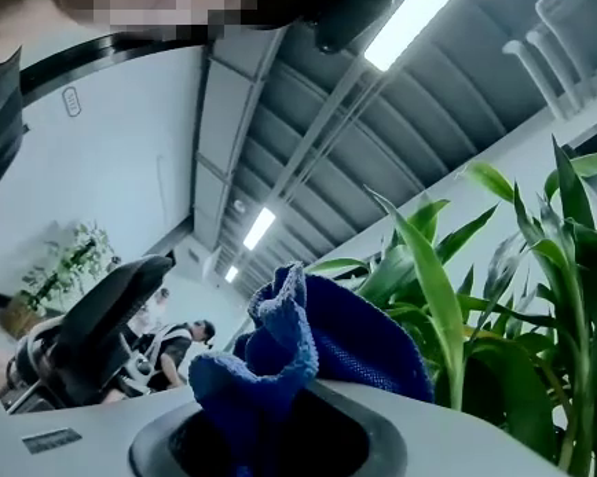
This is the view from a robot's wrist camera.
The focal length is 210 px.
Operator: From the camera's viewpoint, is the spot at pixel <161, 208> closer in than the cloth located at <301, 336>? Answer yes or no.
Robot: No.
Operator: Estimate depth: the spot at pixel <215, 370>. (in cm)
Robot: 7.9
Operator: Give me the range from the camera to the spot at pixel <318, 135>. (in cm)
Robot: 242.3
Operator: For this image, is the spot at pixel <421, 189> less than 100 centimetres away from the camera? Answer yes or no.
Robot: No.
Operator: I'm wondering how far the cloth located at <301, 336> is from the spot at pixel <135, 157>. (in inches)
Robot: 131.5
